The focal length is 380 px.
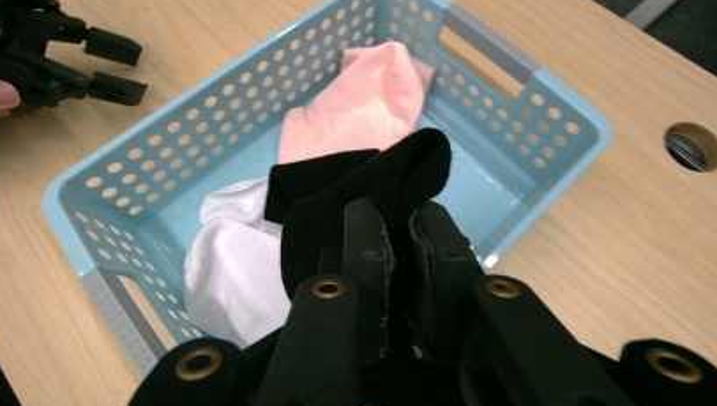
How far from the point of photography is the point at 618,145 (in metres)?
0.329

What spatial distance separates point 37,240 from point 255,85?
0.691ft

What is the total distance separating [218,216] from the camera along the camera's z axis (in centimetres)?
29.2

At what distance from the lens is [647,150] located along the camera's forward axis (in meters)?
0.327

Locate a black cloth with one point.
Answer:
(373, 193)

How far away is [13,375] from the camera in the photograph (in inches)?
10.27

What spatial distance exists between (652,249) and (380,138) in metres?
0.229

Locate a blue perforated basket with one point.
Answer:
(550, 113)

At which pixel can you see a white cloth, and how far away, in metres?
[226, 272], 0.276 metres

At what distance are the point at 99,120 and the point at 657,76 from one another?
512 millimetres

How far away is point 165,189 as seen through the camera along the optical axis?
29.0 cm

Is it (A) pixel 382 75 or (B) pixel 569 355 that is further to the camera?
(A) pixel 382 75

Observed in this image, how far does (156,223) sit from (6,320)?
0.121 metres

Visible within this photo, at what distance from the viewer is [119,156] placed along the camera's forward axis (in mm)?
241

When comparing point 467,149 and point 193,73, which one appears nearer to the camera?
point 467,149

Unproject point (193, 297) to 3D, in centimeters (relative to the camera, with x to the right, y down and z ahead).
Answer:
(-11.3, 6.4, 25.9)

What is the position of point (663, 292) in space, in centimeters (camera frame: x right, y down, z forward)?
(22.7, 6.6, 28.4)

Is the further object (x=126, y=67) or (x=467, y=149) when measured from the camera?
(x=126, y=67)

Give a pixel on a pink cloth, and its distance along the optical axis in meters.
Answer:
(364, 99), 0.329 meters

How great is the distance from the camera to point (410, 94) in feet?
1.028

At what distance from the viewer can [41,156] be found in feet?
1.066
